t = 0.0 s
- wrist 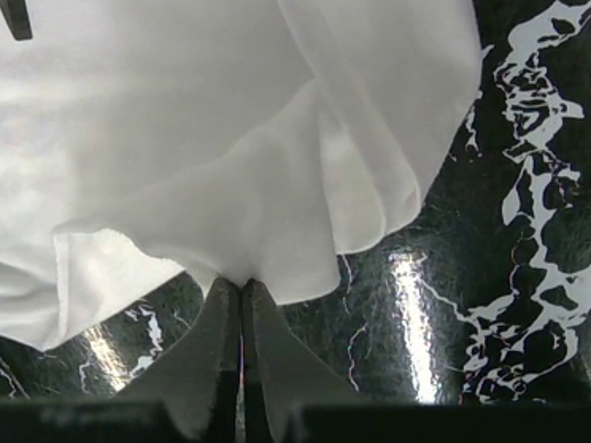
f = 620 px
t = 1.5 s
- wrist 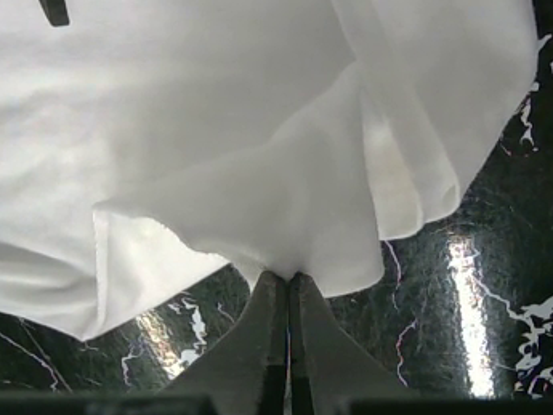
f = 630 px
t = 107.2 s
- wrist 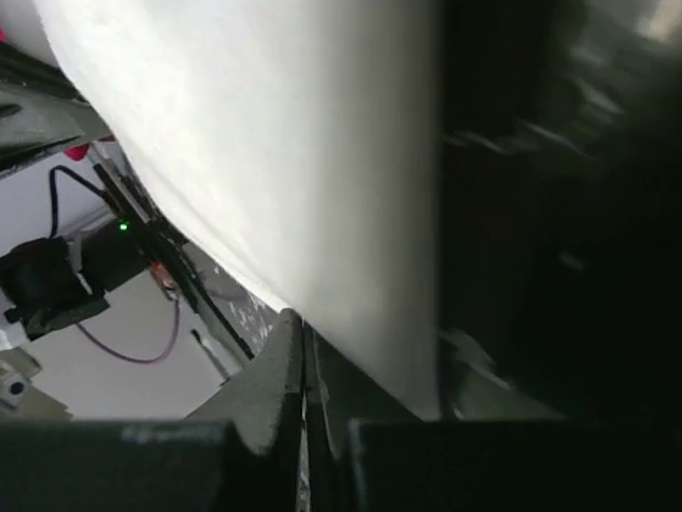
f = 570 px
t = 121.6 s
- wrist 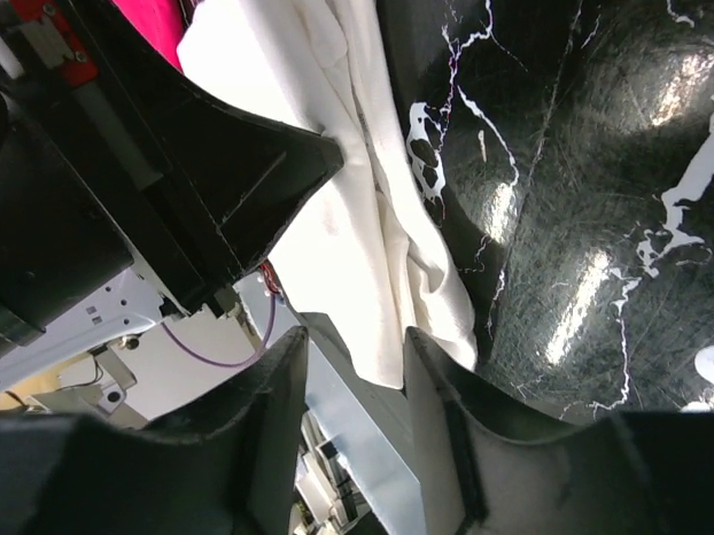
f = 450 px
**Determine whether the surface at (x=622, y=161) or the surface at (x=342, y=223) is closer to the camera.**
surface at (x=622, y=161)

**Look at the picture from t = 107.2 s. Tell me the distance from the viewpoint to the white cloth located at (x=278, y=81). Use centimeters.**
8.8

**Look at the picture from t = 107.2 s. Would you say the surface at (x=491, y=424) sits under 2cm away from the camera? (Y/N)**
N.

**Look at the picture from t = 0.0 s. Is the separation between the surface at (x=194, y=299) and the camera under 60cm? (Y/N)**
Y.

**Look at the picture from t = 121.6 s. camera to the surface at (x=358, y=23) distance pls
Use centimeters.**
17.9

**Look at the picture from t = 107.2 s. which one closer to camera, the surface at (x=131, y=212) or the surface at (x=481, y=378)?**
surface at (x=481, y=378)

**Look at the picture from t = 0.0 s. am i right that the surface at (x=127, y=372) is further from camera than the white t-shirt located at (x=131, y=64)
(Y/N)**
Y.

